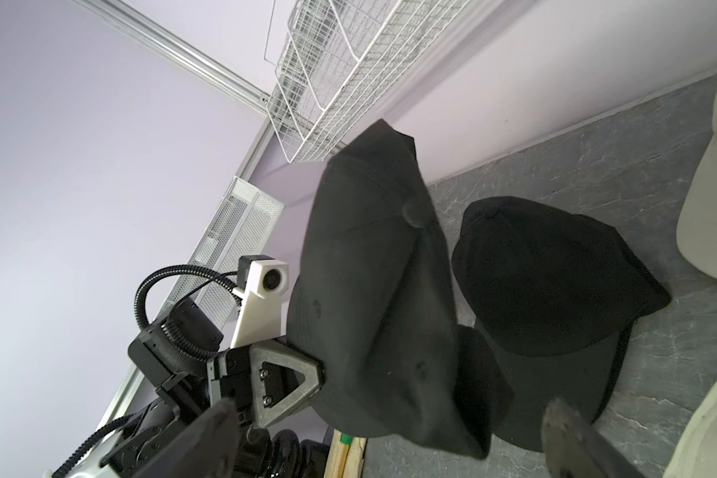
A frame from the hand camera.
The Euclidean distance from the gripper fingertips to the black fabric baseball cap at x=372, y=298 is 0.076 m.
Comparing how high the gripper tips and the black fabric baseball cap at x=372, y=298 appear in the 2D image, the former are lower.
